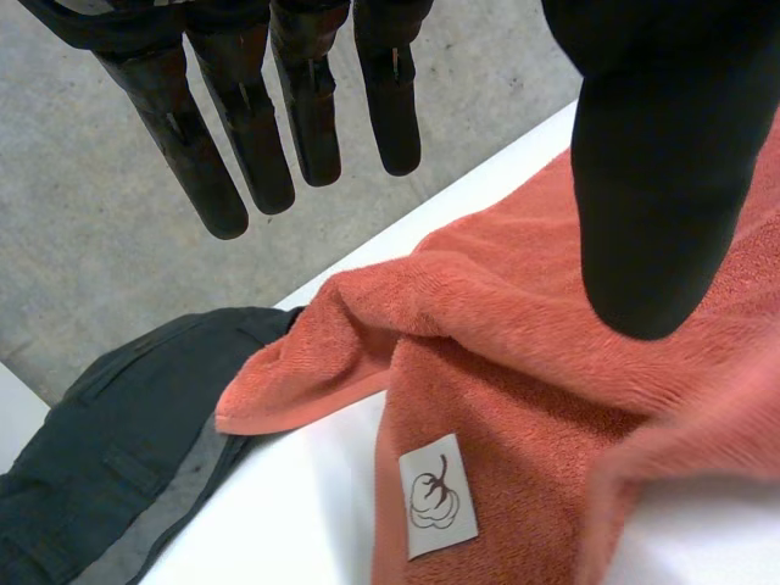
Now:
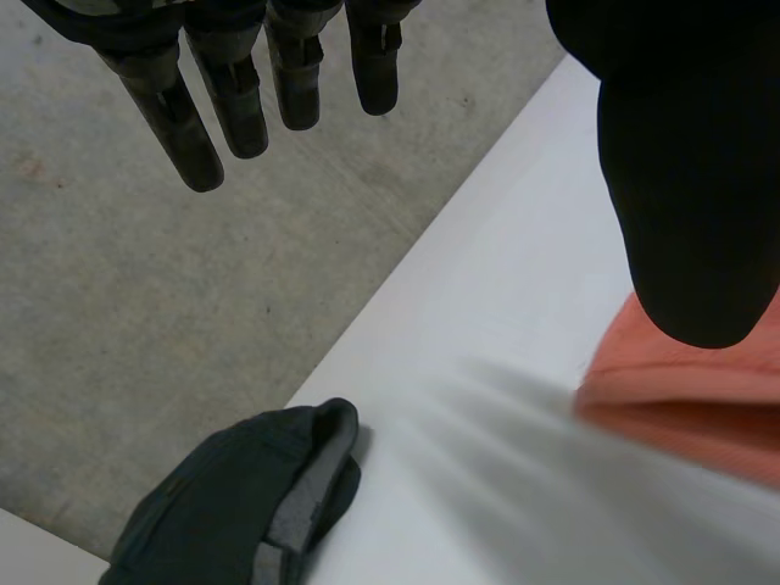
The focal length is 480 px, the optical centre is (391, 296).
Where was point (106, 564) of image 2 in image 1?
[50, 410]
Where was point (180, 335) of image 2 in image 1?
[179, 218]
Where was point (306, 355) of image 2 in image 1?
[292, 274]
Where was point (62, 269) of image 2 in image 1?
[82, 117]
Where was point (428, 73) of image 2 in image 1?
[487, 42]
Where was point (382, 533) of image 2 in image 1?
[330, 428]
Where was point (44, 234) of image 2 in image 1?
[73, 76]
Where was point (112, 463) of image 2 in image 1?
[80, 319]
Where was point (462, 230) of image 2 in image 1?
[475, 199]
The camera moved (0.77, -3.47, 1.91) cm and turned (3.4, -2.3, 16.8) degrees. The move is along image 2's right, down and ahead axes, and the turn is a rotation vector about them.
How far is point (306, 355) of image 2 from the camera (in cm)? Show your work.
Match in image 1: (292, 274)
Lens distortion: small
Without the rotation = (292, 274) rotated by (-3.4, 2.3, -16.8) degrees = (314, 329)
Shift in y = 329 - 355 = -26 px
Pixels from centre = 329 - 296 = 33 px
Depth = (focal length × move down - pixels from centre × move ahead) / shift = (480 × (-3.47) - 33 × 1.91) / (-26) = (-1665.6 - 63.03) / (-26) = -1728.63 / (-26) = 66.5 cm
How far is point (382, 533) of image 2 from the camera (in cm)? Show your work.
Match in image 1: (330, 428)
Lens distortion: small
Without the rotation = (330, 428) rotated by (-3.4, 2.3, -16.8) degrees = (394, 468)
Shift in y = 468 - 533 = -65 px
Pixels from centre = 468 - 296 = 172 px
Depth = (focal length × move down - pixels from centre × move ahead) / shift = (480 × (-3.47) - 172 × 1.91) / (-65) = (-1665.6 - 328.52) / (-65) = -1994.12 / (-65) = 30.7 cm
